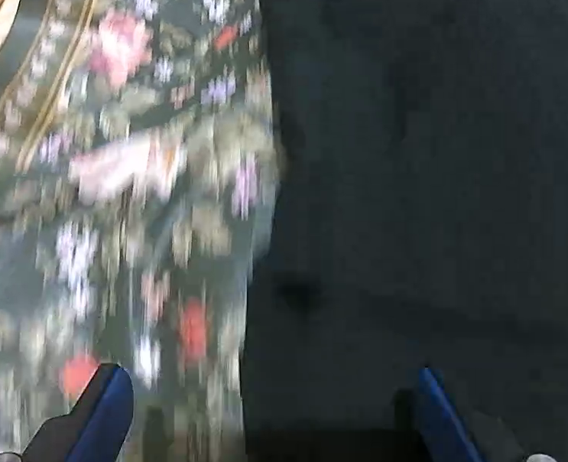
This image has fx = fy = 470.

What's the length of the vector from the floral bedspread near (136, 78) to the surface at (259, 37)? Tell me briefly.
~3.8 inches
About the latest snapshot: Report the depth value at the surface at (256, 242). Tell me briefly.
Around 6.7 inches.
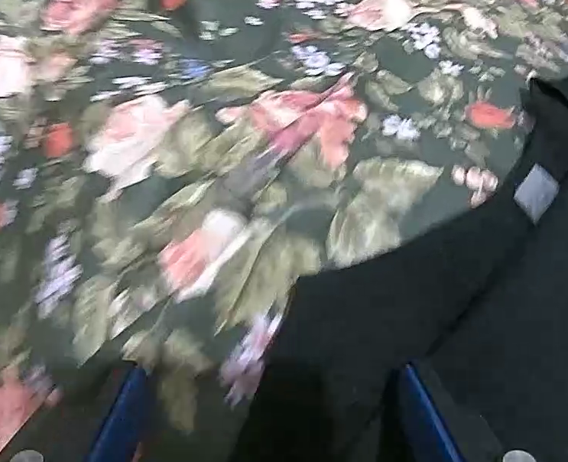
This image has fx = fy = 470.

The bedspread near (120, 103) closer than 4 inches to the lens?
no
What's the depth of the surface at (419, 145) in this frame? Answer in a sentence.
It's about 6.2 inches away.
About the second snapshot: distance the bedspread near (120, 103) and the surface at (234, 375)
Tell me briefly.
roughly 4.9 inches
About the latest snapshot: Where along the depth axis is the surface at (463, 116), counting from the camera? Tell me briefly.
Roughly 7.0 inches from the viewpoint.
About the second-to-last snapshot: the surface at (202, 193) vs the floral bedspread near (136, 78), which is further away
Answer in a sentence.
It would be the floral bedspread near (136, 78).
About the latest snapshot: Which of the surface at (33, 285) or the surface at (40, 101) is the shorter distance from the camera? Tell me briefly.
The surface at (33, 285).
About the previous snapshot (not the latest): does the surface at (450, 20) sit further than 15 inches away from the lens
no
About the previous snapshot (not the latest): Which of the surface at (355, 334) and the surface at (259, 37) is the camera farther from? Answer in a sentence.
The surface at (259, 37) sits farther back.
